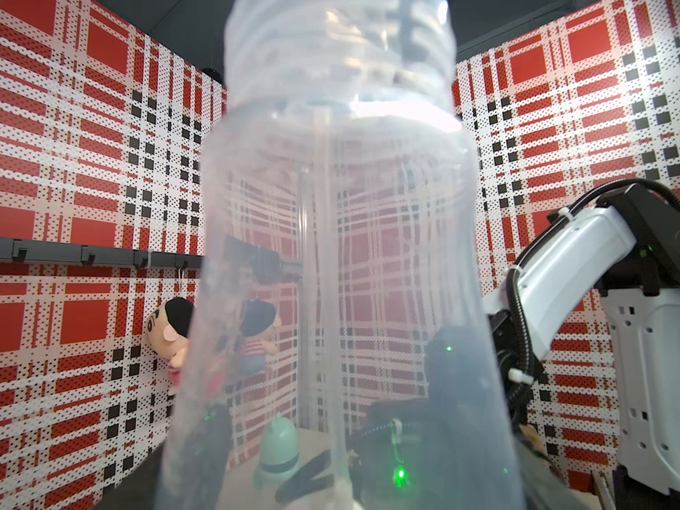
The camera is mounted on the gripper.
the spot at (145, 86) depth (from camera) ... 636 mm.
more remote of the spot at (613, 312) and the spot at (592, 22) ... The spot at (592, 22).
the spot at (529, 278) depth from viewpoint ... 274 mm.
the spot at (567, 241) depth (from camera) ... 288 mm.
